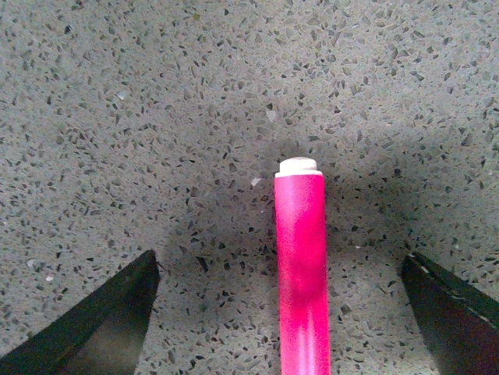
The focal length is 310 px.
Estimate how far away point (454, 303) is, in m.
0.07
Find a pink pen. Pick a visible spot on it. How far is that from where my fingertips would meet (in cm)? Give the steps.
Where the fingertips would meet: pixel (274, 261), depth: about 10.0 cm
Pink pen: pixel (299, 187), depth: about 9.0 cm
Ahead = object depth - fingertip depth = 9.0 - 10.0 = -1.0 cm
Right of the fingertips: about 0.6 cm
Down from the fingertips: about -2.3 cm
Total distance = sqrt(ahead^2 + right^2 + down^2) = sqrt((-1.0)^2 + 0.6^2 + (-2.3)^2) = 2.6 cm
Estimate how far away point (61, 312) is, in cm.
10.6
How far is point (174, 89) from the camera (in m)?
0.11
